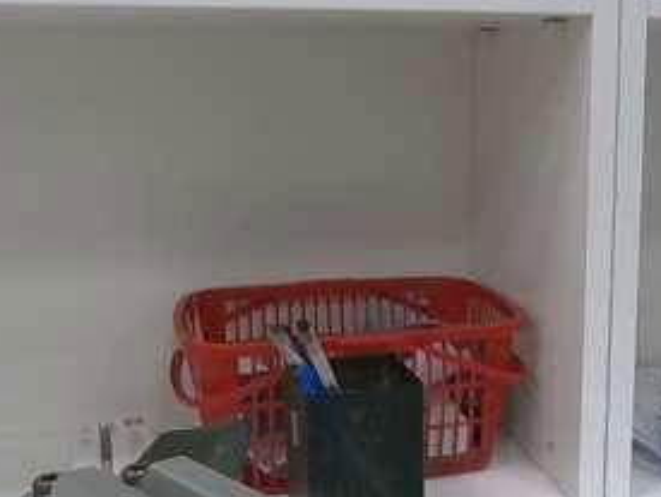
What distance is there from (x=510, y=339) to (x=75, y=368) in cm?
35.5

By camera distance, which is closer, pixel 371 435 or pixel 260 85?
pixel 371 435

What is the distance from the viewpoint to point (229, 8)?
0.530 m

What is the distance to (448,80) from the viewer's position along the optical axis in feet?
2.620

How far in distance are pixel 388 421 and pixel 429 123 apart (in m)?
0.331

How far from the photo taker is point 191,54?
2.489 feet

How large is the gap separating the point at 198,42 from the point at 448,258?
11.01 inches

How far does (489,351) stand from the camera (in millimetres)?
661

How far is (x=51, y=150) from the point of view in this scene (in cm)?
75.5

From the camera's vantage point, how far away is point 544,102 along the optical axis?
2.121 ft

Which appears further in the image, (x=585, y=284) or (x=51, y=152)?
(x=51, y=152)

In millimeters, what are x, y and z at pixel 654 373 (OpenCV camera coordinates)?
(292, 113, 824)

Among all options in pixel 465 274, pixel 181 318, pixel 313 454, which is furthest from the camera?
pixel 465 274

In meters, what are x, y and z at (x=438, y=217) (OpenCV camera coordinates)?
(0.096, -0.027, 0.819)

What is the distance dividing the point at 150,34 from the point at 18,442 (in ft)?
1.108

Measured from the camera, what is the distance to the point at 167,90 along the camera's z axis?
0.762m

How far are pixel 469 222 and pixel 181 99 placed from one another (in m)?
0.266

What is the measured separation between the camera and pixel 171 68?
758 mm

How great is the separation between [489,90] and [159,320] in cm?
33.1

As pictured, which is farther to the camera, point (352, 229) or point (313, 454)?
point (352, 229)

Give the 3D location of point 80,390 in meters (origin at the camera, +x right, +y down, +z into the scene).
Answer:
(-0.200, 0.115, 0.792)

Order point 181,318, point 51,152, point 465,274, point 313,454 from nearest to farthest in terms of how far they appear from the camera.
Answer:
point 313,454, point 181,318, point 51,152, point 465,274

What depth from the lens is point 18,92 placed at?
0.743 meters
